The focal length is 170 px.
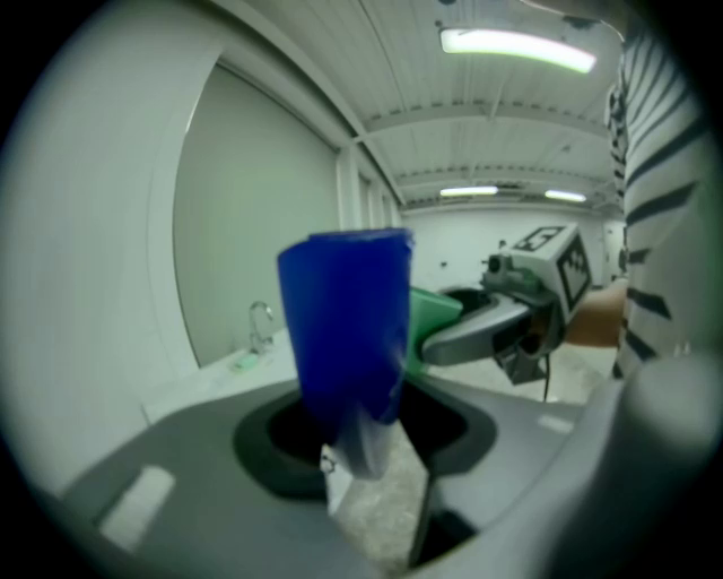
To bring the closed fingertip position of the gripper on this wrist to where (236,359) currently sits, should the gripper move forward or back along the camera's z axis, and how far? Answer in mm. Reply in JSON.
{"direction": "forward", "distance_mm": 496}

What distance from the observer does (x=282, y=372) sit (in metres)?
0.578

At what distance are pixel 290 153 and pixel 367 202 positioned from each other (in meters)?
1.641

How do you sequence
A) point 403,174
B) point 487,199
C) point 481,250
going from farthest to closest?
point 481,250 > point 487,199 > point 403,174

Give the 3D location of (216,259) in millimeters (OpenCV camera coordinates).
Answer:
(-706, -146, 660)

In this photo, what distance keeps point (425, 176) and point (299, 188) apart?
281.3 cm

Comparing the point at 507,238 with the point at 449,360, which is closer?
the point at 449,360

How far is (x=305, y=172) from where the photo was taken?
1.259 metres

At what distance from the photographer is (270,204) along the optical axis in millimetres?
957

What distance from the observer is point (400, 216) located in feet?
14.663

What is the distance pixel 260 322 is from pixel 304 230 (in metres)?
0.784

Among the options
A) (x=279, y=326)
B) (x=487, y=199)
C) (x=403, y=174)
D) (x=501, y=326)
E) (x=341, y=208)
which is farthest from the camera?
(x=487, y=199)

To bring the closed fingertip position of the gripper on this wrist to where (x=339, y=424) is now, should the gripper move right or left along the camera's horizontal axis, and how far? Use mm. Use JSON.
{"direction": "left", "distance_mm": 20}

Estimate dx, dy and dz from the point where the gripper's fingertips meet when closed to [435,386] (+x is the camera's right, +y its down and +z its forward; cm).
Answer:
(3.0, -0.2, -3.0)

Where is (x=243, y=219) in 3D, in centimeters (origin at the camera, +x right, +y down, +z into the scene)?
(-66.4, -38.7, 78.8)

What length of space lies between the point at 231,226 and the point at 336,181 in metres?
1.420

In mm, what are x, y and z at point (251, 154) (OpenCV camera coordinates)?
(-689, -833, 766)

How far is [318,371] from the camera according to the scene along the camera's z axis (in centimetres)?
6.3

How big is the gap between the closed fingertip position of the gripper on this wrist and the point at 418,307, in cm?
5.1

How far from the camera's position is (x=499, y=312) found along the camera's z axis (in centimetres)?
11.0

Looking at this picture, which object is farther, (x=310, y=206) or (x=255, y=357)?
(x=310, y=206)

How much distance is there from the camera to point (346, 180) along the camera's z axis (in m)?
1.752

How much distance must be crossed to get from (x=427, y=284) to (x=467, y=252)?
1416 mm

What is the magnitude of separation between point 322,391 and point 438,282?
4.956 meters

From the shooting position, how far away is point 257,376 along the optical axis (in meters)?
0.530

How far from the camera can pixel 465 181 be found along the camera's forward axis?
2700 millimetres

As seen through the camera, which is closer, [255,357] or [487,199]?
[255,357]
